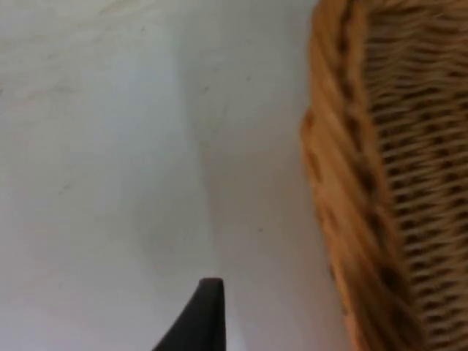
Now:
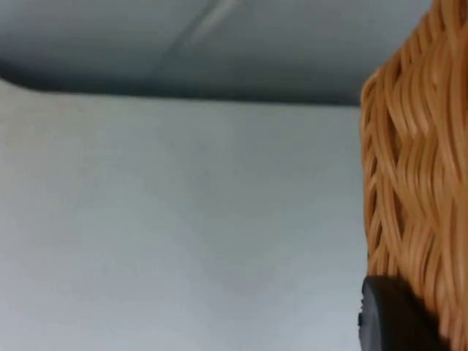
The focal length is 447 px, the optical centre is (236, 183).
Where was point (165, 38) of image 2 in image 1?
out of view
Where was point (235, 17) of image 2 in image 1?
out of view
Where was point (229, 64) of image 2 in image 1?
out of view
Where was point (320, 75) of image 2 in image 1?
out of view
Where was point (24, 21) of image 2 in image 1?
out of view
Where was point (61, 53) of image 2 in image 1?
out of view
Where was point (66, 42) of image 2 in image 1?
out of view
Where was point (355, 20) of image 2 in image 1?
out of view
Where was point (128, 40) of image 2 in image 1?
out of view
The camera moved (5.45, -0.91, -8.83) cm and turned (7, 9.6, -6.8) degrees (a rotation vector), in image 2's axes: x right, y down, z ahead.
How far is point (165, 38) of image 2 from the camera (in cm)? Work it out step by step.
Same point in image 1: out of view, so can't triangulate
Depth ≈ 32.6 cm
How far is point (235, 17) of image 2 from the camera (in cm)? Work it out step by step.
Same point in image 1: out of view, so can't triangulate
Depth ≈ 32.5 cm
